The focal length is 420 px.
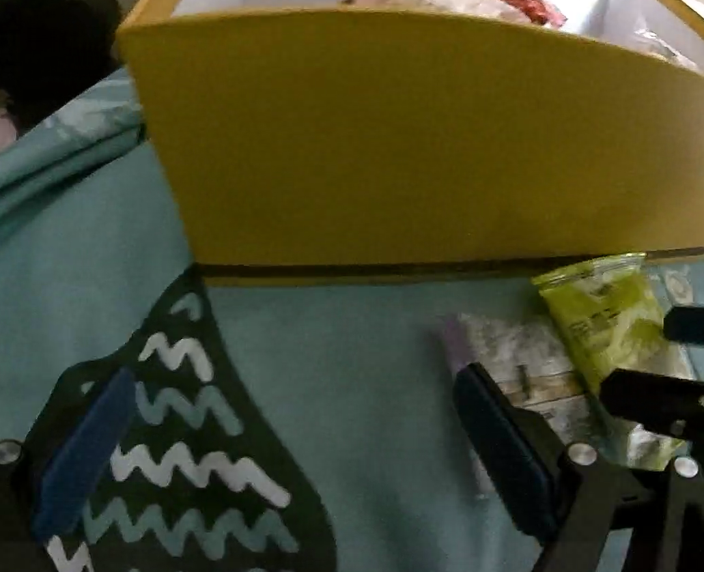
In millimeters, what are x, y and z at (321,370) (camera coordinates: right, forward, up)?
(-11, 160, -33)

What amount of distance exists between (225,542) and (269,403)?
56 millimetres

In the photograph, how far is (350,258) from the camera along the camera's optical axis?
164 millimetres

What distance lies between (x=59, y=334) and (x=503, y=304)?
0.197 meters

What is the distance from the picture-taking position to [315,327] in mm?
168

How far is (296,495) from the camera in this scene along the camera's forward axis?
134 millimetres

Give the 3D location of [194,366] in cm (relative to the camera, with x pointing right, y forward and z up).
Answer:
(-6.0, 15.4, -3.2)

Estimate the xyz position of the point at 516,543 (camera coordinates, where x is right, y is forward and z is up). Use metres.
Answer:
(0.065, 0.128, -0.097)

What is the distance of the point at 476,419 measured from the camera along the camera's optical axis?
0.101m

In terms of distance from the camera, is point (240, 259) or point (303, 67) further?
point (240, 259)

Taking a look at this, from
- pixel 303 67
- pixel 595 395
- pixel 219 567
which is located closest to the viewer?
pixel 303 67

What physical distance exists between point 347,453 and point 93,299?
0.419 ft

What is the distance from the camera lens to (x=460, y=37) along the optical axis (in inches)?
3.41

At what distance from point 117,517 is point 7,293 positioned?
0.125 m

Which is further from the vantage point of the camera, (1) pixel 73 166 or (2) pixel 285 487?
(1) pixel 73 166

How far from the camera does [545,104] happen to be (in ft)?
0.341

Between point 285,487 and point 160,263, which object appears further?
point 160,263

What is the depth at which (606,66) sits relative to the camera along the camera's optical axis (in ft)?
0.301

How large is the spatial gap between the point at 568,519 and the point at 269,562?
0.106 meters

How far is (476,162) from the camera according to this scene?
12.3cm

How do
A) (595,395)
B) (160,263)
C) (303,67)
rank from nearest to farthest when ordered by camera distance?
(303,67)
(595,395)
(160,263)

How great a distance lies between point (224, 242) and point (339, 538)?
11.6cm

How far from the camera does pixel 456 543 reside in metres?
0.128
